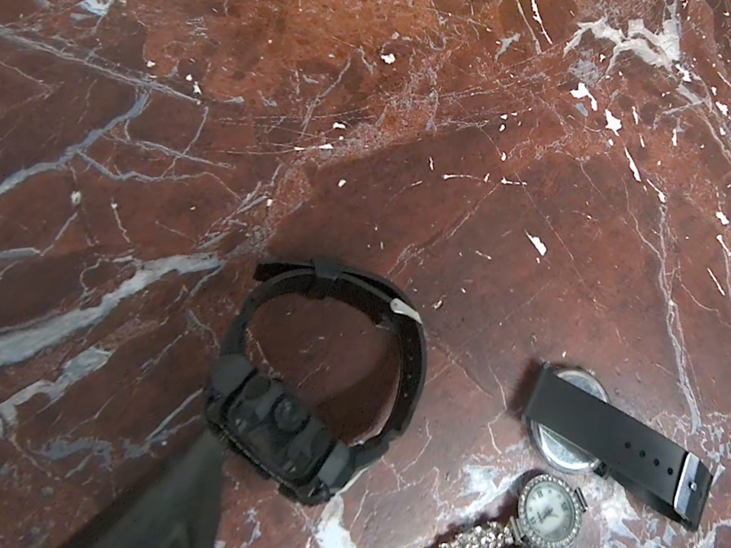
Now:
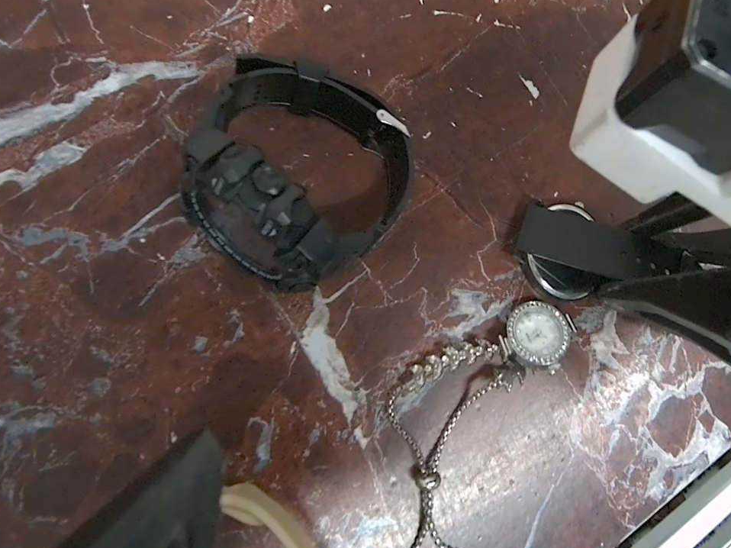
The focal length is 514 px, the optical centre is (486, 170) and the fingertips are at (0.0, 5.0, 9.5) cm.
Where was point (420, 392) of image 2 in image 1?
out of view
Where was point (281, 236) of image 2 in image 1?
[301, 469]
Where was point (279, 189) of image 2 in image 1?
[300, 424]
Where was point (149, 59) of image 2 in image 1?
[173, 253]
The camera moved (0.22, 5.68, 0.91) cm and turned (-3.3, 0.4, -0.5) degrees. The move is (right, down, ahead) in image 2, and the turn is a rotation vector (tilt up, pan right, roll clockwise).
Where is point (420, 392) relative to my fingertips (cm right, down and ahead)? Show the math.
In image 1: out of view, so can't triangulate
Depth by eye: about 19.6 cm
Right of the camera: about -2.5 cm
Down from the camera: about 7.9 cm
Offset = (right, down, depth) - fingertips = (-2.5, 7.9, 19.6) - (0.0, 5.0, 9.5) = (-2.5, 2.9, 10.1) cm
Between the fingers? no
